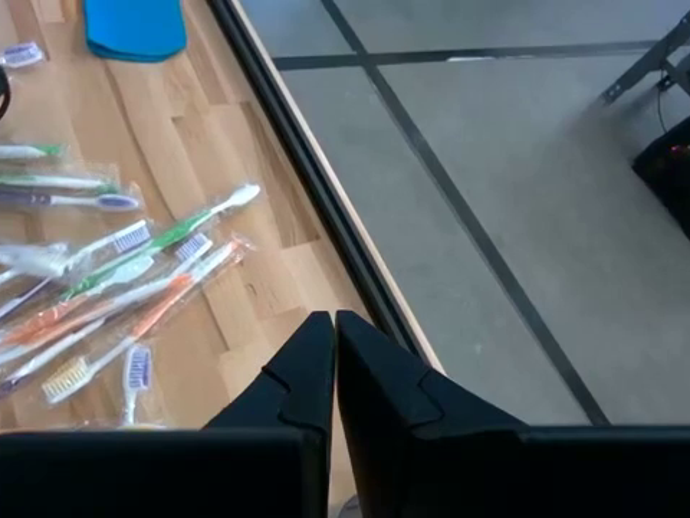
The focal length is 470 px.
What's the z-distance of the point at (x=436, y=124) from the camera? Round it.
2.02 metres.
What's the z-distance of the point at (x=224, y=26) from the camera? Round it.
0.52 metres.
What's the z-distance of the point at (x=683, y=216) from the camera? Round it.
2.32 metres.
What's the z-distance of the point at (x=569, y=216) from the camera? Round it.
2.07 metres.
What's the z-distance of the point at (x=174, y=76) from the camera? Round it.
0.46 metres.
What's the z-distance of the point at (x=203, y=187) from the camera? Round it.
0.41 metres.
